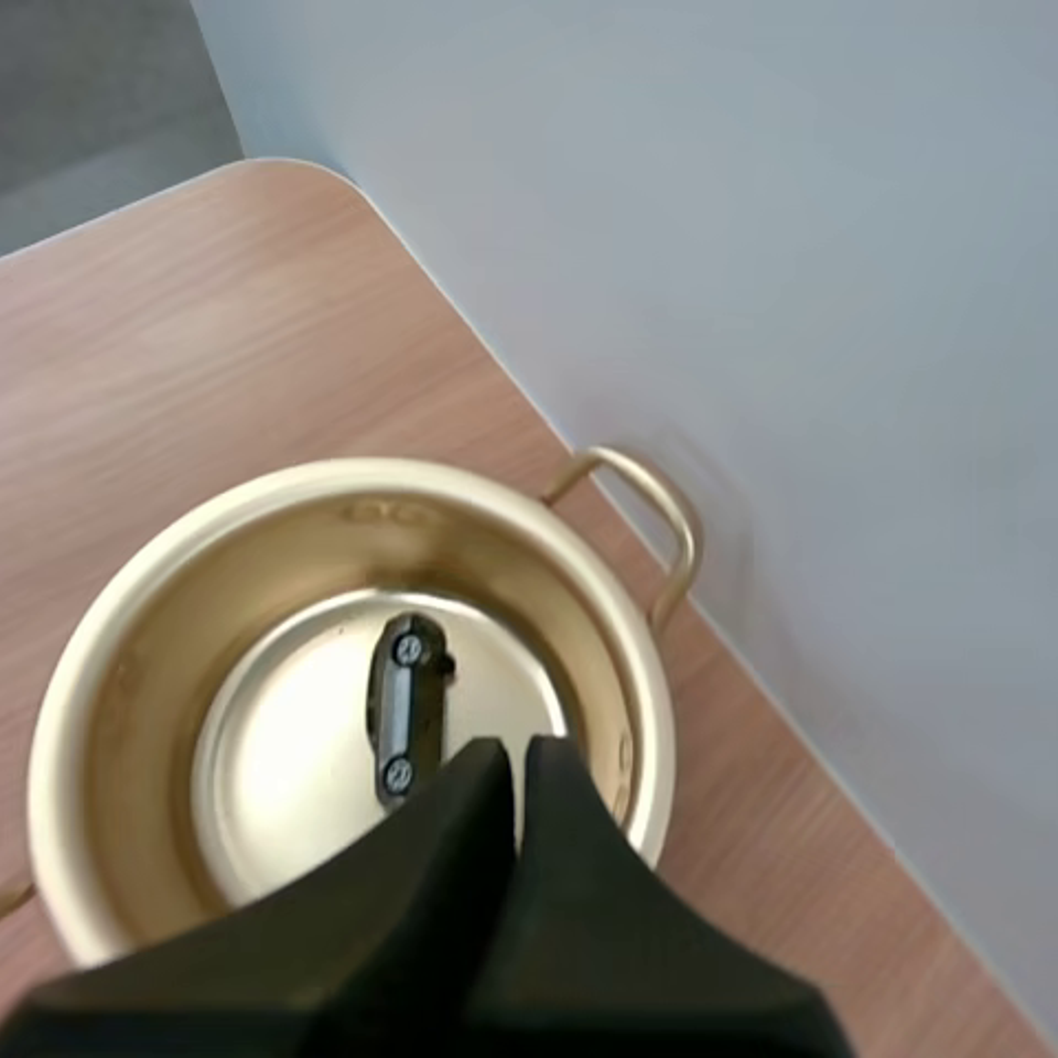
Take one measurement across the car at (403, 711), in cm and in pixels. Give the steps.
Actual span ≈ 2.6 cm
Edges: (367, 707), (446, 717)
Apparent span = √((446 − 367)² + (717 − 707)²) = 80 px
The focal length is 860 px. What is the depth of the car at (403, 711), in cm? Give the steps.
Distance from the camera = focal length × actual span / apparent span = 860 × 2.6 / 80 = 27.9 cm
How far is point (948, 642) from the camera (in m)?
0.209
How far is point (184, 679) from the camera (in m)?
0.266
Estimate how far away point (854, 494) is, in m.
0.205
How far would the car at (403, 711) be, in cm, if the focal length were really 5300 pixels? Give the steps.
Distance from the camera = focal length × actual span / apparent span = 5300 × 2.6 / 80 = 172.2 cm
